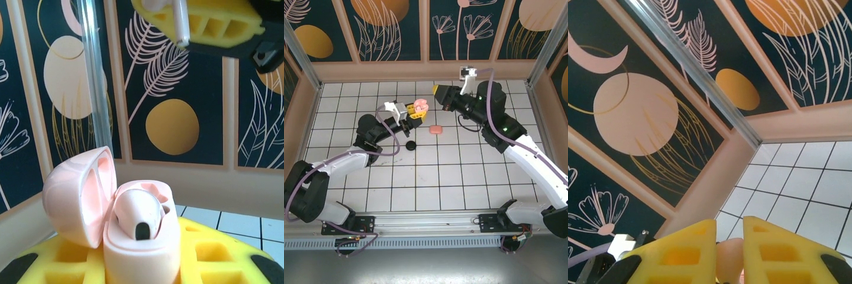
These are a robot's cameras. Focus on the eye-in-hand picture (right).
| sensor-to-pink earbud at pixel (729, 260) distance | 3.6 inches |
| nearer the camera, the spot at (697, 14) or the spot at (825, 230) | The spot at (825, 230) |
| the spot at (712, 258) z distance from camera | 2.5 inches |
